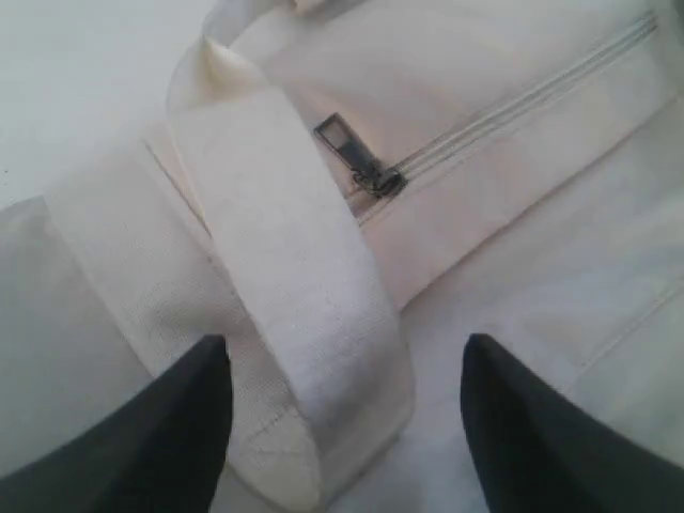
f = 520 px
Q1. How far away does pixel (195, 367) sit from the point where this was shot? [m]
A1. It's roughly 0.098 metres from the lens.

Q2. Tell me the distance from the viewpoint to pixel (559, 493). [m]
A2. Somewhere near 0.072 metres.

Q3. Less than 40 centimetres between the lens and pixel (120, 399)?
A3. Yes

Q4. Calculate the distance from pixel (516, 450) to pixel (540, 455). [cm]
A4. That's roughly 1.0 centimetres.

